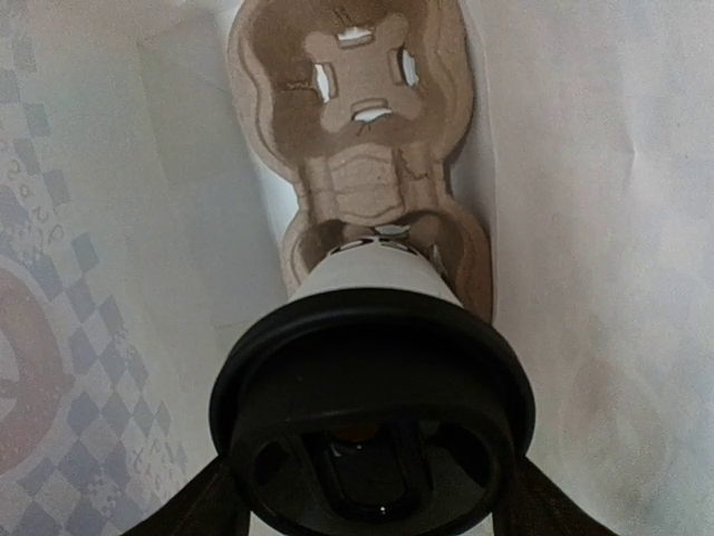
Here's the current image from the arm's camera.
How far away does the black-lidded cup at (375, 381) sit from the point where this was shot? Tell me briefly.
The distance between the lens and the black-lidded cup at (375, 381) is 69 mm.
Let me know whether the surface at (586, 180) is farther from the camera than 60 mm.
Yes.
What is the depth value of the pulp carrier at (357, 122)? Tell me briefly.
The z-distance from the camera to the pulp carrier at (357, 122) is 167 mm.
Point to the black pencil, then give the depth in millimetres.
I can't spot any black pencil.
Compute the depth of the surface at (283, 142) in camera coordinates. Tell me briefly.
The camera is separated from the surface at (283, 142) by 167 mm.
